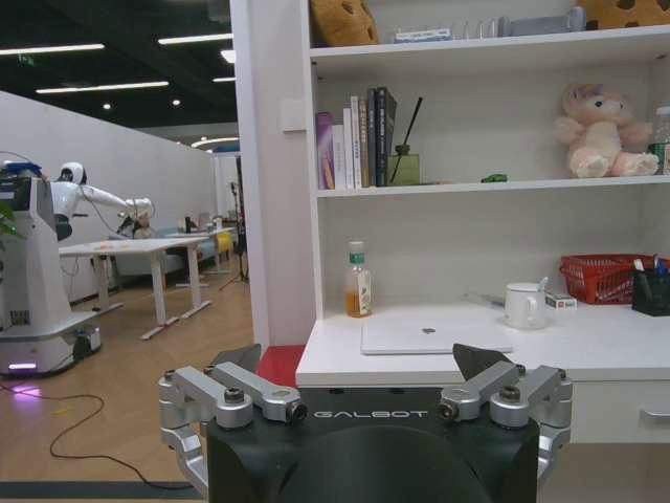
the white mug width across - 9 centimeters.
